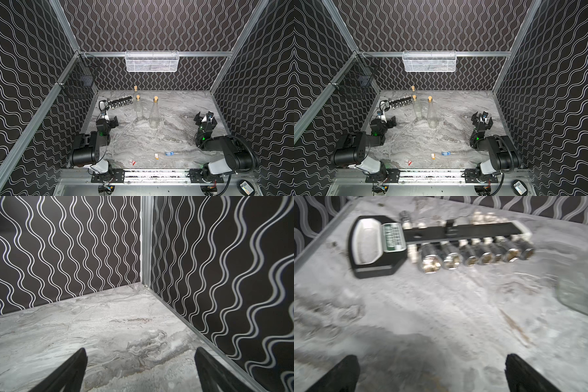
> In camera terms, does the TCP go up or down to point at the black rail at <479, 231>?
up
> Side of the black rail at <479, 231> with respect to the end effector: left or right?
right
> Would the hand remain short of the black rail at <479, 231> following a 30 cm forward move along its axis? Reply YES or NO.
NO
